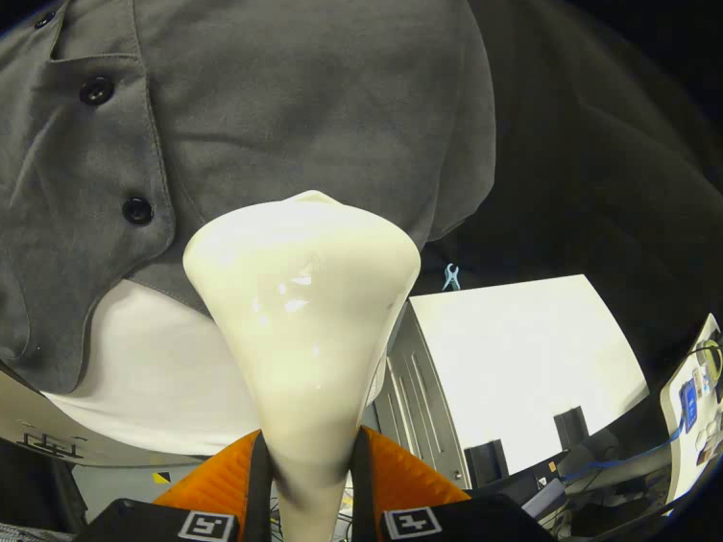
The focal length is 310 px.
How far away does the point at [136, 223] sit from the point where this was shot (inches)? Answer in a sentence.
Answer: Relative to the camera, the point at [136, 223] sits at a depth of 4.8 inches.
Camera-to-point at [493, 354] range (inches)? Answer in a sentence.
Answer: In this image, the depth of the point at [493, 354] is roughly 21.0 inches.
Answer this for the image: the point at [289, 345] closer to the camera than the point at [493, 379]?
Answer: Yes.
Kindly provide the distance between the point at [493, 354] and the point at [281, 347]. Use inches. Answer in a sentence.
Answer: Measured point to point, the point at [493, 354] and the point at [281, 347] are 20.3 inches apart.
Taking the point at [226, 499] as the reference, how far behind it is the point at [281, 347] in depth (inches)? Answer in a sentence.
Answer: Along the optical axis, the point at [281, 347] is offset behind the point at [226, 499] by 2.2 inches.
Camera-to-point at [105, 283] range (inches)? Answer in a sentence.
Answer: The point at [105, 283] appears at a camera distance of 5.2 inches.
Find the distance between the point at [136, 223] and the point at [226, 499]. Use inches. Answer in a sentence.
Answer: Taking depth into account, the point at [136, 223] and the point at [226, 499] are 5.5 inches apart.
